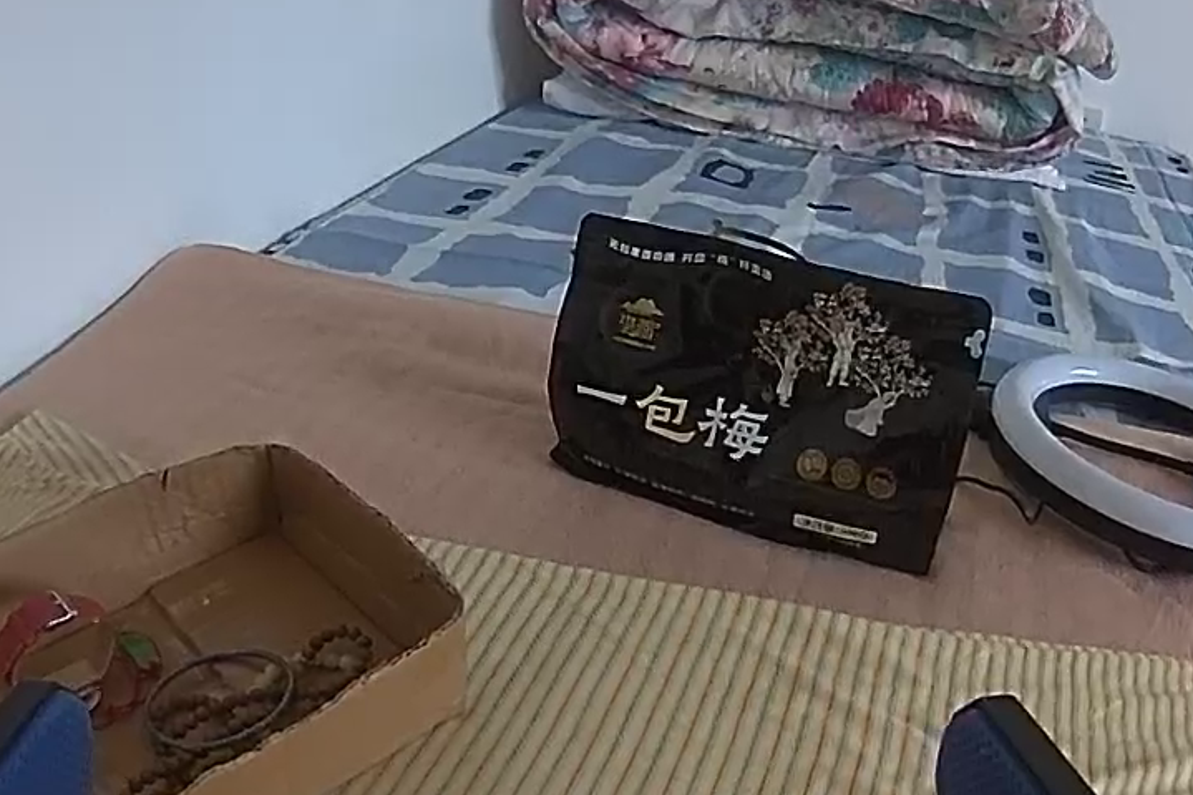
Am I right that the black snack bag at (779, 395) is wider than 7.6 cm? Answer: yes
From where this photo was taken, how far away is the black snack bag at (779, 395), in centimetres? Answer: 53.5
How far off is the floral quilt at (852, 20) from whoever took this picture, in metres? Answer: 1.137
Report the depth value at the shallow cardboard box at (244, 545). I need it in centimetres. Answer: 52.4
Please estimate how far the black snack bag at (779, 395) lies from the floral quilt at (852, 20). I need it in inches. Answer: 31.6
